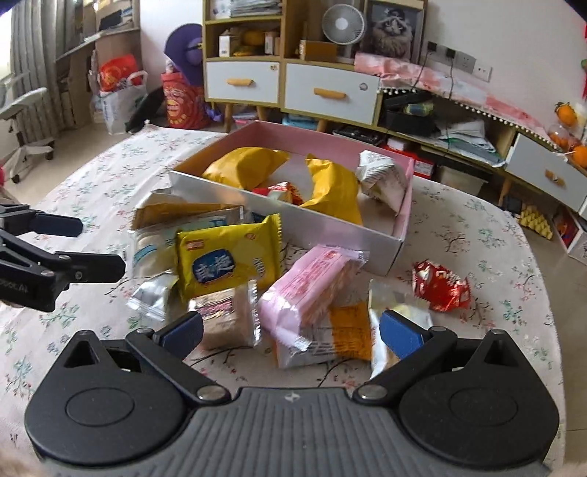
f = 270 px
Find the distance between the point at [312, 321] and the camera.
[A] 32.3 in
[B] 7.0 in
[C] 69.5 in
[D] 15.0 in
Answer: [B] 7.0 in
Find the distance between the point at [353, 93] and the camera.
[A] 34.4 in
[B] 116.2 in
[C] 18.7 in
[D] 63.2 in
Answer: [A] 34.4 in
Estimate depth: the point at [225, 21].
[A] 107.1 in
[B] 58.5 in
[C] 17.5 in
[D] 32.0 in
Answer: [D] 32.0 in
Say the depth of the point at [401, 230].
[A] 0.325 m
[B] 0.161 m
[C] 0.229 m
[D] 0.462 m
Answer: [C] 0.229 m
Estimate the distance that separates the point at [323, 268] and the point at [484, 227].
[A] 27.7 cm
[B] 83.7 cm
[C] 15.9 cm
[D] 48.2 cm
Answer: [A] 27.7 cm
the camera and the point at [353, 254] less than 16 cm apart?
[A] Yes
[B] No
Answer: [B] No
